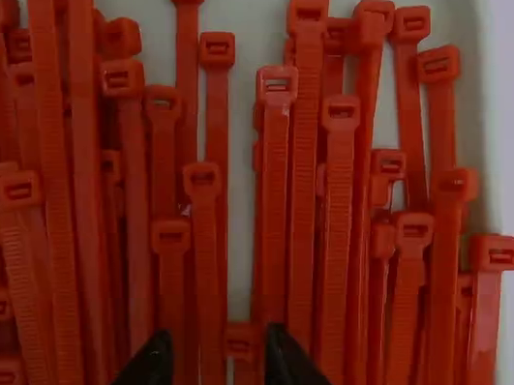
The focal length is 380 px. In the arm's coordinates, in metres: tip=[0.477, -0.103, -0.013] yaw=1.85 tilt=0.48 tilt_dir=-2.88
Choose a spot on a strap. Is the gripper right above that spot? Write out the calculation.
Strap: pixel (202, 176)
Going straight down, the gripper lands at: (220, 344)
Error right in the picture ~ -0.004 m
Error up in the picture ~ 0.043 m
Picture right, in the arm's axes = (cos(yaw), sin(yaw)) = (cos(1.85), sin(1.85)) = (-0.276, 0.961)
Picture up, in the arm's axes = (-sin(yaw), cos(yaw)) = (-0.961, -0.276)
Move = error right * picture right + error up * picture up = -0.004 * (-0.276, 0.961) + 0.043 * (-0.961, -0.276) = (-0.040, -0.016) m
Goal = tip + move = (0.477, -0.103) + (-0.040, -0.016) = (0.437, -0.119) m
Distance to move = sqrt((-0.040)**2 + (-0.016)**2) = 0.043 m
Lined up (within 0.02 m)? 0.043 >= 0.02, so no
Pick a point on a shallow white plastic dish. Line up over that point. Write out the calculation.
Shallow white plastic dish: pixel (473, 4)
Going straight down, the gripper lands at: (220, 344)
Error right in the picture ~ 0.068 m
Error up in the picture ~ 0.089 m
Picture right, in the arm's axes = (cos(yaw), sin(yaw)) = (cos(1.85), sin(1.85)) = (-0.276, 0.961)
Picture up, in the arm's axes = (-sin(yaw), cos(yaw)) = (-0.961, -0.276)
Move = error right * picture right + error up * picture up = 0.068 * (-0.276, 0.961) + 0.089 * (-0.961, -0.276) = (-0.104, 0.041) m
Goal = tip + move = (0.477, -0.103) + (-0.104, 0.041) = (0.373, -0.062) m
Distance to move = sqrt((-0.104)**2 + 0.041**2) = 0.112 m
Lined up already (within 0.02 m)? 0.112 >= 0.02, so no
